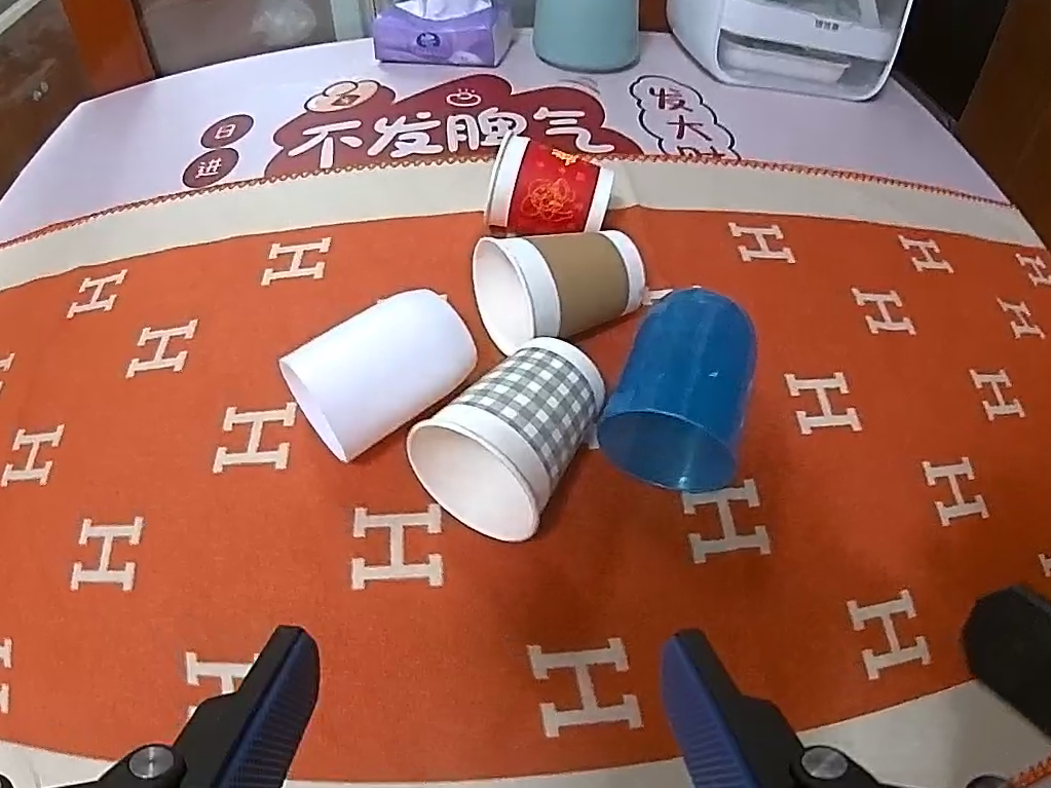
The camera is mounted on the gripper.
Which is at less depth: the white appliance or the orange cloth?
The orange cloth.
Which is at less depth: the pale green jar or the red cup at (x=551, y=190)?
The red cup.
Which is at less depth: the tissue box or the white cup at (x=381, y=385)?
The white cup.
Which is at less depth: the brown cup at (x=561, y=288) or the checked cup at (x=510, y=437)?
The checked cup.
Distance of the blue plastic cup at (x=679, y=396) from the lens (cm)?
30.8 centimetres.
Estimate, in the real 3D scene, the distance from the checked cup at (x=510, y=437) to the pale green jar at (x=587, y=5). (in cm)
54.5 centimetres.
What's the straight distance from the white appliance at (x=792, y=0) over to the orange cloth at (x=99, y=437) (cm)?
79.1 centimetres.
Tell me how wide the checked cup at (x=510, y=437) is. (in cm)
6.5 centimetres.
